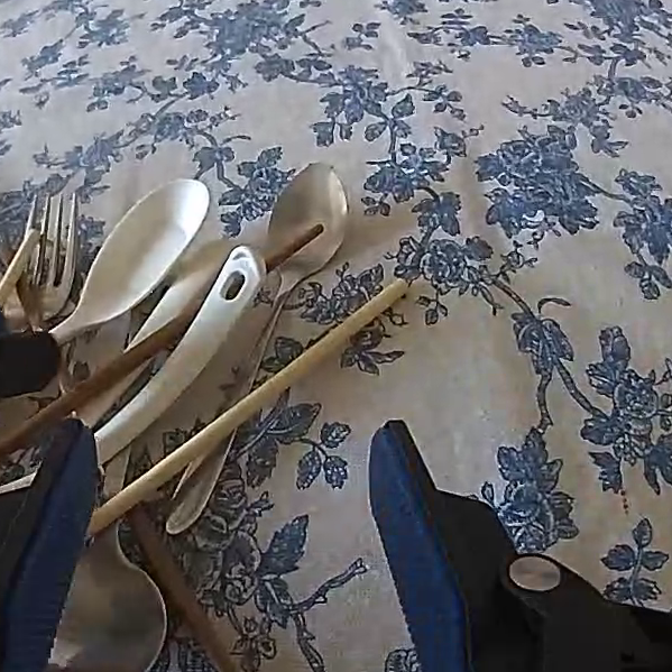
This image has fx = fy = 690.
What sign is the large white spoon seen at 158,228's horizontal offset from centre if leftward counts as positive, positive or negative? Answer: Positive
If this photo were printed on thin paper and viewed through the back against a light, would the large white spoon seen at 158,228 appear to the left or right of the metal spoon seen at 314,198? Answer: Right
